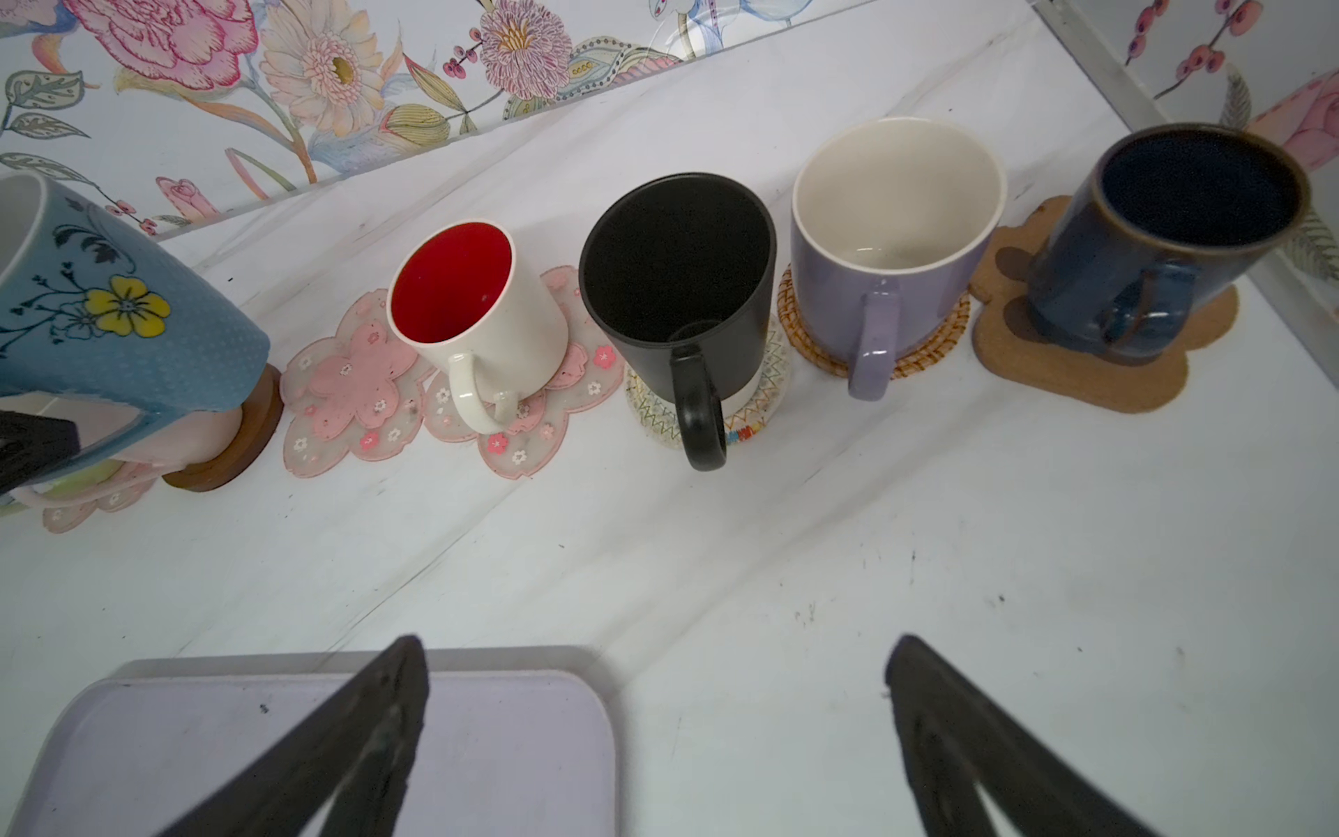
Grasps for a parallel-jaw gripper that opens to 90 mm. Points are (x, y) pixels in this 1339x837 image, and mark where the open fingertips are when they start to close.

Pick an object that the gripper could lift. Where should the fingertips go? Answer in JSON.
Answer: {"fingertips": [[441, 385], [553, 280]]}

